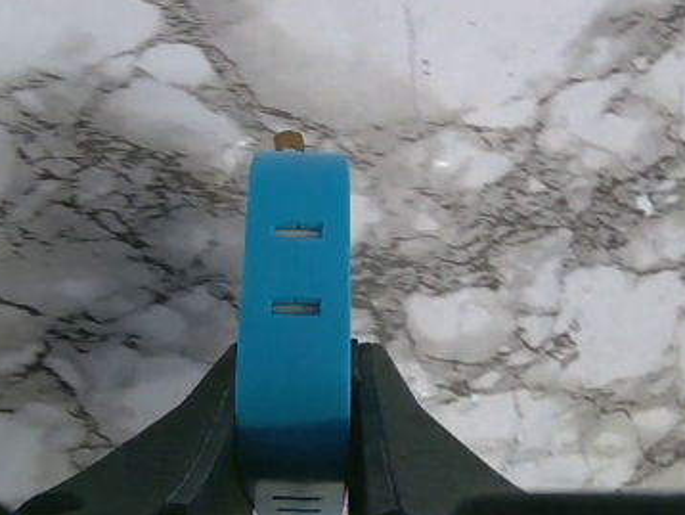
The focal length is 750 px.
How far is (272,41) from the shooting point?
19.2 cm

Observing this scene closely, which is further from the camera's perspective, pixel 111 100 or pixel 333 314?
pixel 111 100

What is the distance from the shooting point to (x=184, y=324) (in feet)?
0.62

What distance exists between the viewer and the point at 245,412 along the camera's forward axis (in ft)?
0.34

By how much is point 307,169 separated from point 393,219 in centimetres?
9.4

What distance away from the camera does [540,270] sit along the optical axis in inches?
9.38

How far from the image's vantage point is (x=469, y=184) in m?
0.22

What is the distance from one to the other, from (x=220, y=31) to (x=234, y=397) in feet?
0.35

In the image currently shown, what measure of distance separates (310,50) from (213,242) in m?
0.06

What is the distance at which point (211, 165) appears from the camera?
18.8 cm

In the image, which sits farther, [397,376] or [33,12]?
[33,12]

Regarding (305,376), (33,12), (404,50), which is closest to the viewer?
(305,376)

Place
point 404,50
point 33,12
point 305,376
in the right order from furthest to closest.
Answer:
point 404,50 > point 33,12 > point 305,376

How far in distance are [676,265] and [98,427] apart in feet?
0.66

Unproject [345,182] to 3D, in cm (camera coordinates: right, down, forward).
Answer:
(0.0, -1.2, 12.1)

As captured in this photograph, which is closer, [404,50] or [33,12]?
[33,12]

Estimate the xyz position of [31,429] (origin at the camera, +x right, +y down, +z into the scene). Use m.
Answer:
(-0.072, 0.040, 0.174)

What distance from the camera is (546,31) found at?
232mm

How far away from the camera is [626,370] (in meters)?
0.26

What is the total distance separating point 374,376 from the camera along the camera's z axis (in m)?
0.12

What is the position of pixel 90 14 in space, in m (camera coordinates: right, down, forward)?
(-0.058, -0.056, 0.172)

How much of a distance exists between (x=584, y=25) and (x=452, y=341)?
0.358 feet
